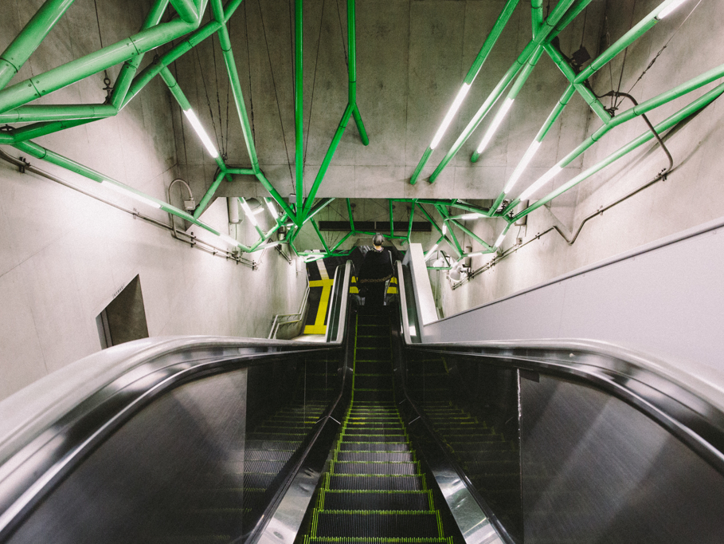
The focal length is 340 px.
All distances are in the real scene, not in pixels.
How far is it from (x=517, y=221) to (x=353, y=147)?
4.33m

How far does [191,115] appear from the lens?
4.26m

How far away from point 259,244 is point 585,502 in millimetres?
8503

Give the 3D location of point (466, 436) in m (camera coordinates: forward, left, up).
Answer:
(2.48, -0.78, -1.23)

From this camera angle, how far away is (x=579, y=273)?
2.33 metres

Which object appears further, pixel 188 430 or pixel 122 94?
pixel 122 94

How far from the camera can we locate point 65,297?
3.85 meters

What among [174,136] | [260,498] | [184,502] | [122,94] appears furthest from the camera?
[174,136]

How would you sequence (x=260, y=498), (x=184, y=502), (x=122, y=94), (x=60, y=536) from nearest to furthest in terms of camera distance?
(x=60, y=536)
(x=184, y=502)
(x=260, y=498)
(x=122, y=94)

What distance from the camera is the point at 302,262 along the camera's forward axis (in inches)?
723

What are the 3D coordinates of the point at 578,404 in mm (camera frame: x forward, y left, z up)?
(1092, -723, -442)

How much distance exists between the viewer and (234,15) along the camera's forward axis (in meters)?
6.25

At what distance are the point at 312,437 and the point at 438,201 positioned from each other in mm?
6957

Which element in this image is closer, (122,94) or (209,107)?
(122,94)

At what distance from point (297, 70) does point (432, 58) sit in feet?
9.82

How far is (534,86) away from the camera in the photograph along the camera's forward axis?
633cm

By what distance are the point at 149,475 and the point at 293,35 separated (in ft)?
24.4

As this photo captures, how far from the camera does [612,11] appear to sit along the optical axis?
215 inches

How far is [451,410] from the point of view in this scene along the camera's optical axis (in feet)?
10.0

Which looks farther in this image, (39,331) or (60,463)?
(39,331)

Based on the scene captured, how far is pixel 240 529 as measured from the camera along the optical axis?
161cm

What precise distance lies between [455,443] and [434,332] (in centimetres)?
364

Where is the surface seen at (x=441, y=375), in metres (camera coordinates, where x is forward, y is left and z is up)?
(3.58, -0.86, -1.11)
